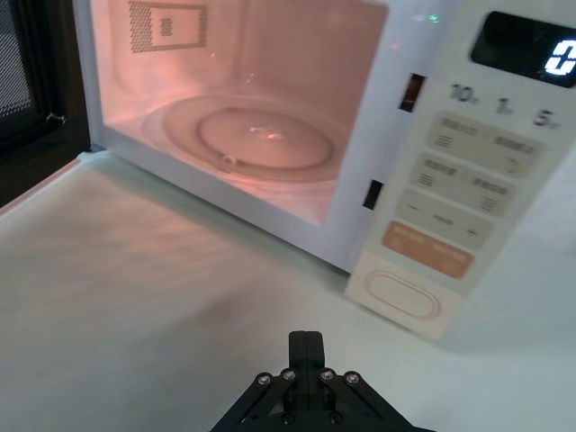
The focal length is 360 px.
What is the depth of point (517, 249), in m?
0.438
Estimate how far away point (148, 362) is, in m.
0.232
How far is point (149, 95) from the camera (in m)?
0.441
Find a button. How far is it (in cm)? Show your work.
Position in the image: (446, 220)
Endpoints: (399, 201), (486, 238)
Apparent size = sqrt((486 - 399)^2 + (238 - 201)^2) = 95 px
Actual size: about 5.8 cm
Distance from the camera = focal length * actual size / apparent size = 360 * 5.8 / 95 = 22.0 cm
